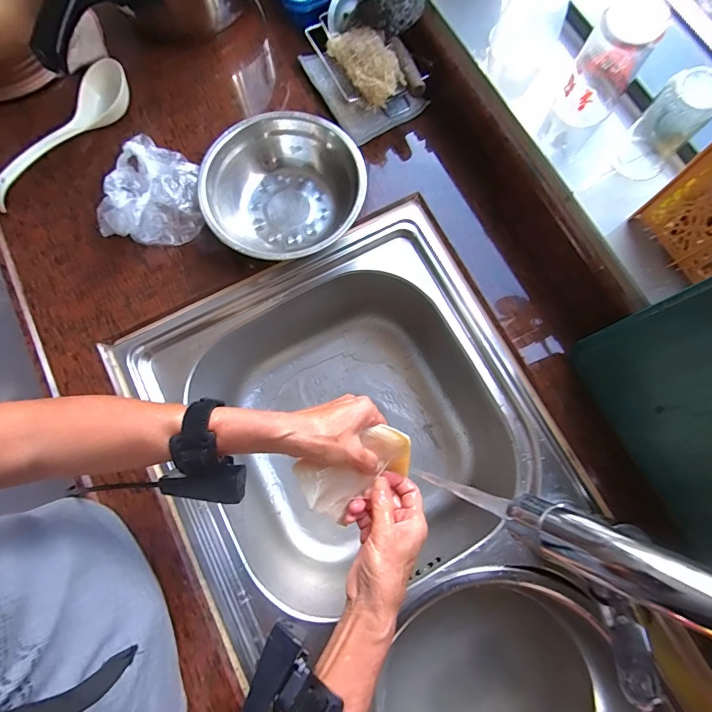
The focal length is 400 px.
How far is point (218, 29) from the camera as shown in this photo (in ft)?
1.809

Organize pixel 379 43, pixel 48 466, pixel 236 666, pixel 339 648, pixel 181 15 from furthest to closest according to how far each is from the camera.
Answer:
pixel 181 15
pixel 379 43
pixel 236 666
pixel 339 648
pixel 48 466

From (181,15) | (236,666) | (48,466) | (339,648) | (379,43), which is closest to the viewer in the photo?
(48,466)

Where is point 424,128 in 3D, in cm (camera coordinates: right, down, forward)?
(9.3, -30.8, 54.3)

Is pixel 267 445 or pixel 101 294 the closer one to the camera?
pixel 267 445

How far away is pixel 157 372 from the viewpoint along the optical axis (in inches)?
19.33

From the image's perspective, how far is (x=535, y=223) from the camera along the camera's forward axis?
45.7 centimetres

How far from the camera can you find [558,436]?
1.474ft

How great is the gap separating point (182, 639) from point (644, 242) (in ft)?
2.015

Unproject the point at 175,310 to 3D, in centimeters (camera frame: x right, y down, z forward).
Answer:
(-21.6, -5.4, 48.0)

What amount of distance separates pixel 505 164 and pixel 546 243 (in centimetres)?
10.3

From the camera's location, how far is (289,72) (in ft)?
1.845

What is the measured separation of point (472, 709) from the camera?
48.3cm

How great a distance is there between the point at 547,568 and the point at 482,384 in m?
0.214

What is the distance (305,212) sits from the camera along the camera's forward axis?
0.508 metres

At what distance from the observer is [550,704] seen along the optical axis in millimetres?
476

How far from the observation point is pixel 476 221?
1.658 feet

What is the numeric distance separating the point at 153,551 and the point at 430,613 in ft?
1.137

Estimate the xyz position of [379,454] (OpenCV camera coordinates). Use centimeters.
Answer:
(2.4, 9.8, 39.6)

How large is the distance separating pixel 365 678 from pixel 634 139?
1.899 feet

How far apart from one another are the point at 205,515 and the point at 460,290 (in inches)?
15.61

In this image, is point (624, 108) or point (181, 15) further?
point (181, 15)

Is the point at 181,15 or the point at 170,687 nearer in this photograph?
the point at 170,687
